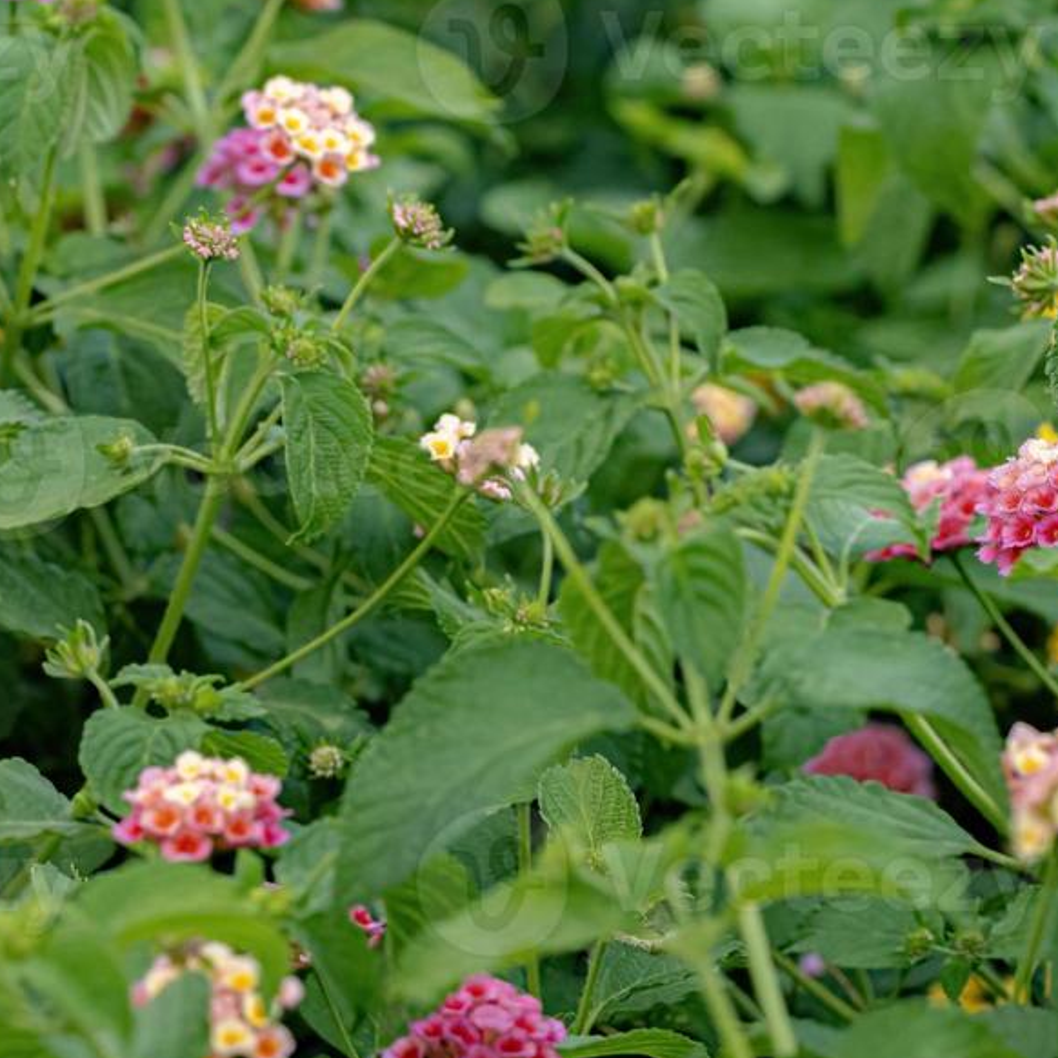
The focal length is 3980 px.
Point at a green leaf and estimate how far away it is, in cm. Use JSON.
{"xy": [464, 751], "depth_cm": 65.2}
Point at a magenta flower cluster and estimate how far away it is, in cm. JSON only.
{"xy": [486, 1053], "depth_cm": 68.9}
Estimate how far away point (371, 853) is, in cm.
65.2
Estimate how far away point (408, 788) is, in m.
0.652
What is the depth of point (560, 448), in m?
0.753
